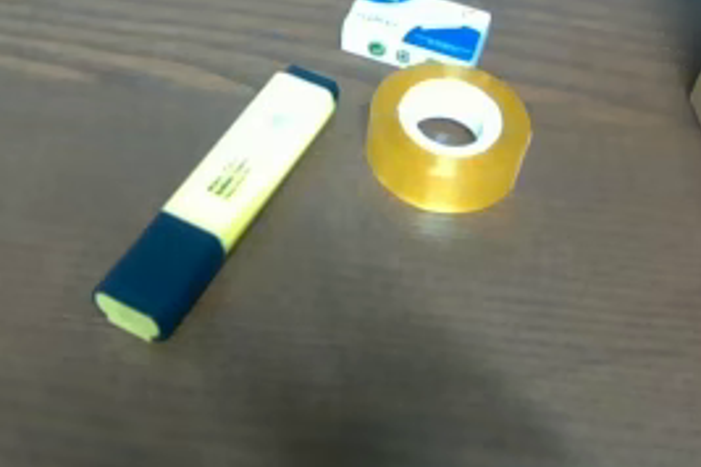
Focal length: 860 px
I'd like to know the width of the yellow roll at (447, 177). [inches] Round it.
2 inches.
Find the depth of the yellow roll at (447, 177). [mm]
281 millimeters.
